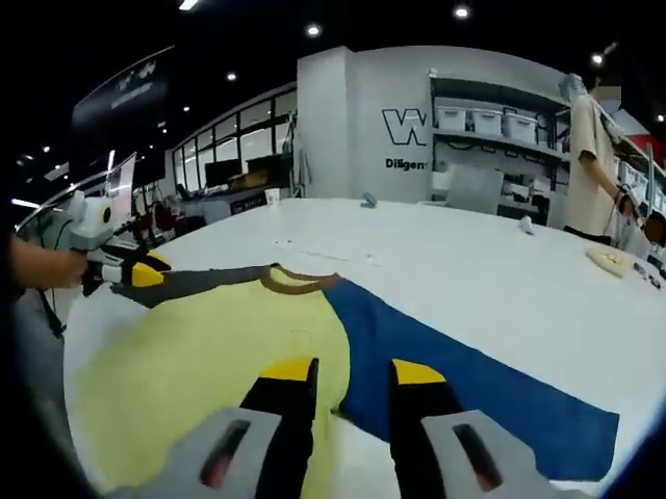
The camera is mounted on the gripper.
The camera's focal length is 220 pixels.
> Let me know how far beyond the point at (x=308, y=368) the point at (x=409, y=107) sits along the viewing direction. Give it in centimeters.
188.0 centimetres
> Which is closer: the point at (x=427, y=436), the point at (x=501, y=150)?
the point at (x=427, y=436)
> Which one is deeper in the image, the point at (x=392, y=213) or the point at (x=329, y=357)?
the point at (x=392, y=213)
> please estimate depth for the point at (x=319, y=105)
Give it in centimeters.
211.6 centimetres
